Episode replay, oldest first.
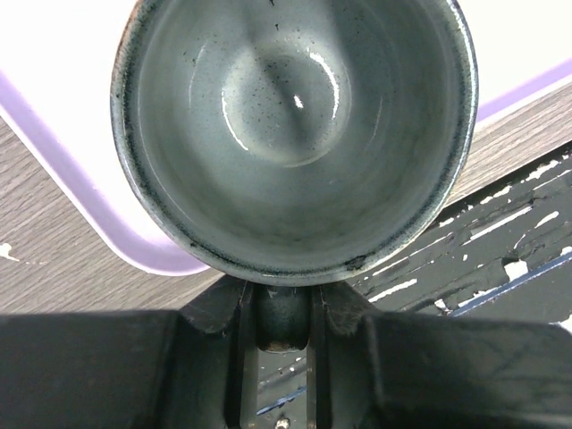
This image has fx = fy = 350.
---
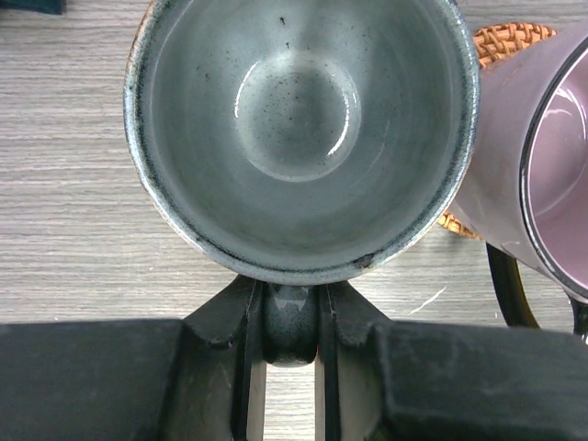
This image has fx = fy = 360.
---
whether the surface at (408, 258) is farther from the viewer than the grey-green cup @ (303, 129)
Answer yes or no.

yes

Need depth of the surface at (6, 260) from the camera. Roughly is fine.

Looks like 20 cm.

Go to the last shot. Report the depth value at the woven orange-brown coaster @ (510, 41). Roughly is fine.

I'd say 17 cm.

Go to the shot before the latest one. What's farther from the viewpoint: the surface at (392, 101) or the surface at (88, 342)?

That's the surface at (392, 101).

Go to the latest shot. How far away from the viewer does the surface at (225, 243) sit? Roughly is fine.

That's 9 cm.

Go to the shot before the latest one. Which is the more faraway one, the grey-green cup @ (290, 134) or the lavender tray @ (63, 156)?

The lavender tray.

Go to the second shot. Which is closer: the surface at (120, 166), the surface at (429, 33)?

The surface at (429, 33) is closest.

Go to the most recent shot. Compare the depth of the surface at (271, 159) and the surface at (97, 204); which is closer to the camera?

The surface at (271, 159).

